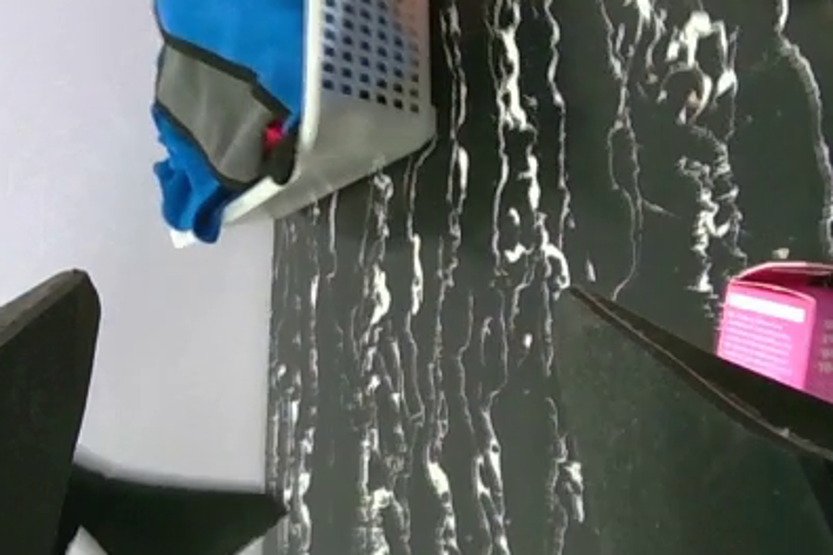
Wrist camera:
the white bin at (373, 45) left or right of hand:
right
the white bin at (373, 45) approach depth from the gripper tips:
320 millimeters
